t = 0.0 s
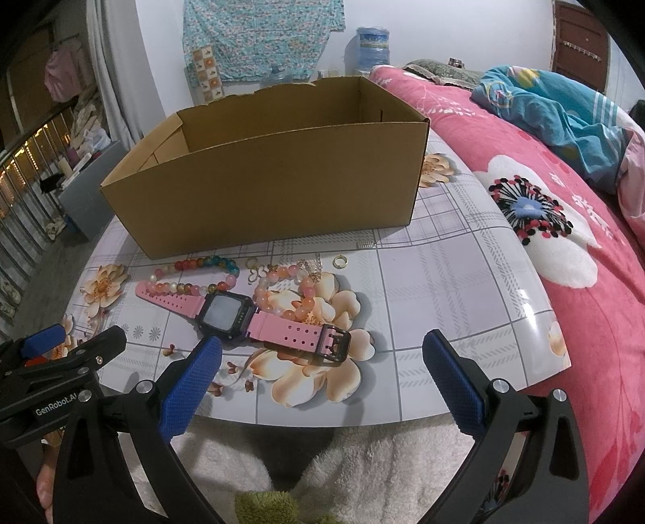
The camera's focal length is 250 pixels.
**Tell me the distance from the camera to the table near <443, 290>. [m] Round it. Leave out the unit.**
0.19

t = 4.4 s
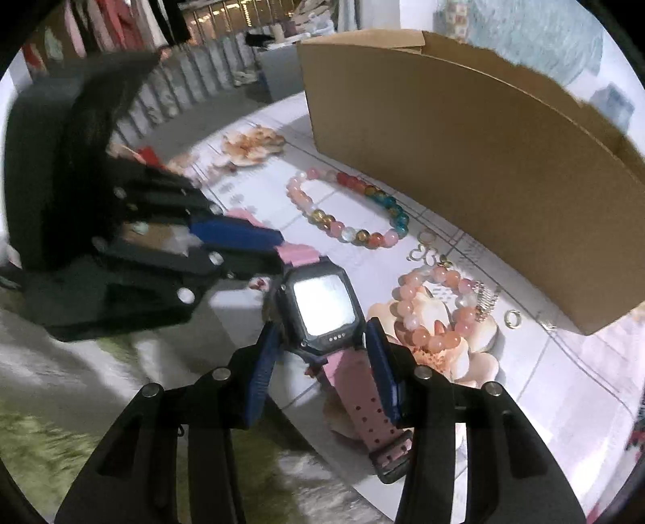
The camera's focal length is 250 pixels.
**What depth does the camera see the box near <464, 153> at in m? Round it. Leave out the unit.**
0.12

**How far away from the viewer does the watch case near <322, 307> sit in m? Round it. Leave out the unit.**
0.13

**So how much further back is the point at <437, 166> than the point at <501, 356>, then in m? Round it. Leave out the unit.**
0.03

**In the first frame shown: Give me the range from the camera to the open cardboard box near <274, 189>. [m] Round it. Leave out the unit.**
0.19

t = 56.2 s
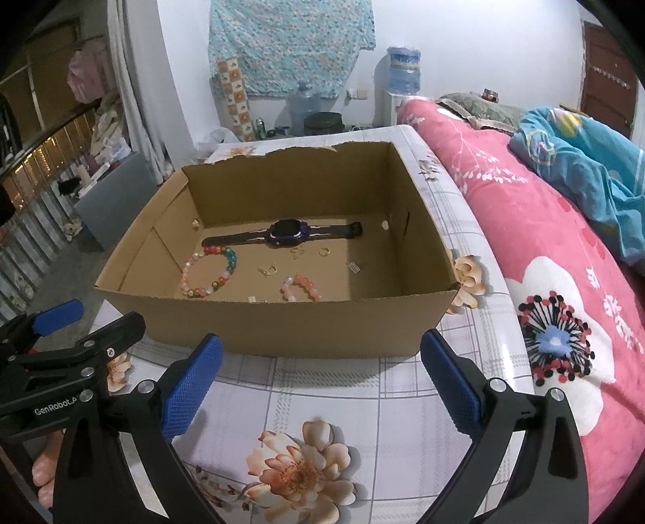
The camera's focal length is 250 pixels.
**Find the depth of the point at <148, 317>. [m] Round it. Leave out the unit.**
0.18

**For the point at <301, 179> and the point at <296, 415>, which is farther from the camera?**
point at <301, 179>

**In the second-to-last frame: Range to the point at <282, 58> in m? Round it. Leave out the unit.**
1.08

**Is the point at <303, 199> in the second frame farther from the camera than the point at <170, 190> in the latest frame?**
No

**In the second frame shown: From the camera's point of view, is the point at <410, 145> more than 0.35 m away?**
No

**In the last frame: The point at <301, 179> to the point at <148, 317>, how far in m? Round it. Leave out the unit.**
0.24

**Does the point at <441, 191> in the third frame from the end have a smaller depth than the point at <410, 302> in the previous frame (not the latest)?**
No

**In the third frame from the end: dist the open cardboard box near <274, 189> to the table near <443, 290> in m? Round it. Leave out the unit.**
0.16

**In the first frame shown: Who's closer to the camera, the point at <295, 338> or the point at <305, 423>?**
point at <305, 423>

